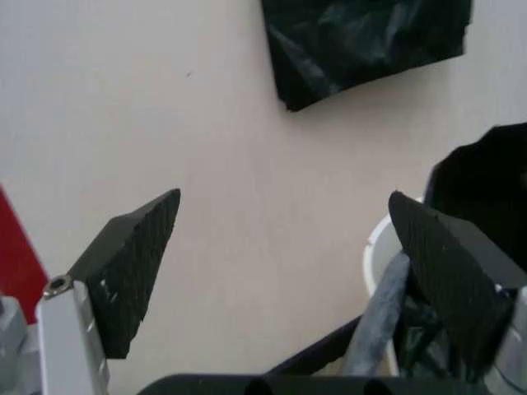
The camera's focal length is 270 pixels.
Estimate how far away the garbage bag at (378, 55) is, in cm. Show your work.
Actual size ≈ 29.3 cm
Opposite edges: (271, 55), (458, 55)
Size in pixels = 458 - 271 = 187 px
Depth = focal length · actual size / size in pixels = 270 · 29.3 / 187 = 42.3 cm
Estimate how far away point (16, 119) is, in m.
0.350
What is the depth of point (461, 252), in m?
0.084
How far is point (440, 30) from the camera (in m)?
0.401
